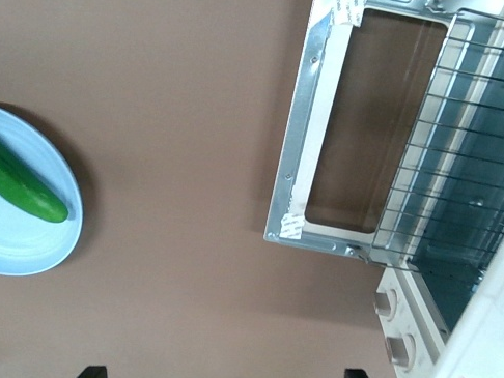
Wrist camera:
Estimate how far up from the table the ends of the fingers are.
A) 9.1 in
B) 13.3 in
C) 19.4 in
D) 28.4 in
B
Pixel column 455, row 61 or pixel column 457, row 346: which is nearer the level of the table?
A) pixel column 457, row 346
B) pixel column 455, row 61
B
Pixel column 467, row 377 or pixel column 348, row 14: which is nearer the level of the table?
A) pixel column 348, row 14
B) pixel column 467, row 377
A
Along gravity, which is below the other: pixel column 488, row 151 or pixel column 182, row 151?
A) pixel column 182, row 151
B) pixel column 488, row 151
A
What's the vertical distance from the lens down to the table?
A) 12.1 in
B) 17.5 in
B
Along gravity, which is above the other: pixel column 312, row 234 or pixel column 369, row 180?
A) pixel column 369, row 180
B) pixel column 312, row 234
B
